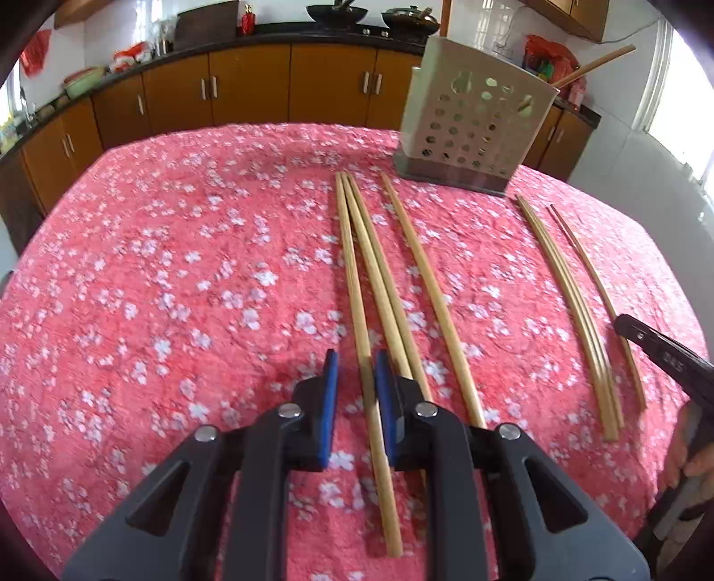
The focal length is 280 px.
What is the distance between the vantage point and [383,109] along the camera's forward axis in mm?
1101

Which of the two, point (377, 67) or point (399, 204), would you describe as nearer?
point (399, 204)

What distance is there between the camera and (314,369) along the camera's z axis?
125 millimetres

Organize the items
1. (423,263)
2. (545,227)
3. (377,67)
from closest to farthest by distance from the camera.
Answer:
(423,263) < (545,227) < (377,67)

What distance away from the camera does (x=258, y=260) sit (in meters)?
0.160

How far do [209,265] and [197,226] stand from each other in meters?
0.044

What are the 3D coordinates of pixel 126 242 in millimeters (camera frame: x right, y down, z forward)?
(-178, -38, 154)

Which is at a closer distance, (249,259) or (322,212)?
(249,259)

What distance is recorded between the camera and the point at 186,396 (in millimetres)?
105

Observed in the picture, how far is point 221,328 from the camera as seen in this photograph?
0.130 meters

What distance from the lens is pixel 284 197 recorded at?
7.93 inches

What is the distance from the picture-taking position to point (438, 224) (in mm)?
207

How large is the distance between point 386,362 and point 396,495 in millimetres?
61

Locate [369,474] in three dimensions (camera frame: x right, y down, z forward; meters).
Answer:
(0.006, 0.078, 0.098)

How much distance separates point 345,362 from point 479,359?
0.075 metres

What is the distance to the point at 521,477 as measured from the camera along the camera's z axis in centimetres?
4.5

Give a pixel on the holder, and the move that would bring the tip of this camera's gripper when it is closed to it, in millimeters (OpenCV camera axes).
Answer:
[473, 125], offset (105, -182, 65)

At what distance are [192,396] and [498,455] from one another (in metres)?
0.126
